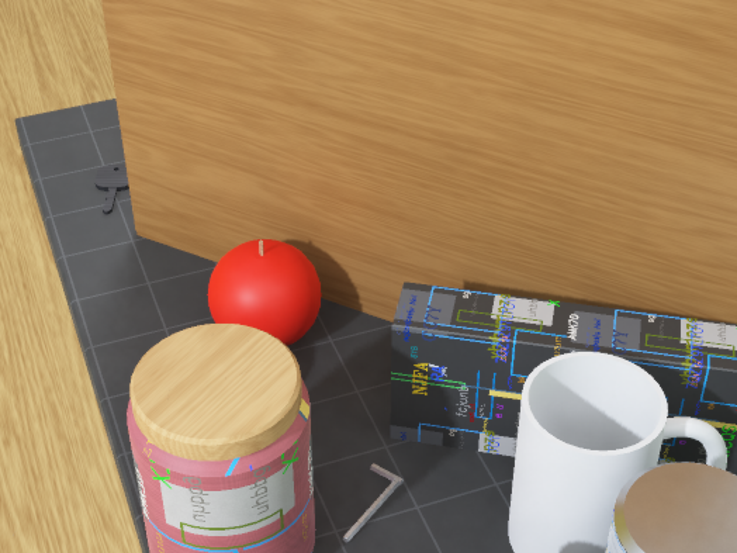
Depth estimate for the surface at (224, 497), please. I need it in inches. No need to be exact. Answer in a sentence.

The surface at (224, 497) appears at a camera distance of 25 inches.

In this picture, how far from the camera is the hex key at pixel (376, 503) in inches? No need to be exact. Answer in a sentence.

Measured from the camera, the hex key at pixel (376, 503) is 29 inches away.

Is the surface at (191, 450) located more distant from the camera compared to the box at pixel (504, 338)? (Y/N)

N

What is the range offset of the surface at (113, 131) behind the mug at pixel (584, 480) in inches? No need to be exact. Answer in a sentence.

Relative to the camera, the surface at (113, 131) is deeper than the mug at pixel (584, 480) by 15 inches.

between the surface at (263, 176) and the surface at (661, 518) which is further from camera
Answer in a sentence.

Between the surface at (661, 518) and the surface at (263, 176), the one that lies farther from the camera is the surface at (263, 176).

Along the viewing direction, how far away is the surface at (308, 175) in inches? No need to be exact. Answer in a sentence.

The surface at (308, 175) has a depth from the camera of 32 inches.

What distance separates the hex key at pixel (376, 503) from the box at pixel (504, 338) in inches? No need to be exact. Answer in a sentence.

The hex key at pixel (376, 503) and the box at pixel (504, 338) are 5 inches apart.

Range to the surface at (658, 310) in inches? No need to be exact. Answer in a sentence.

From where the picture was taken, the surface at (658, 310) is about 29 inches away.

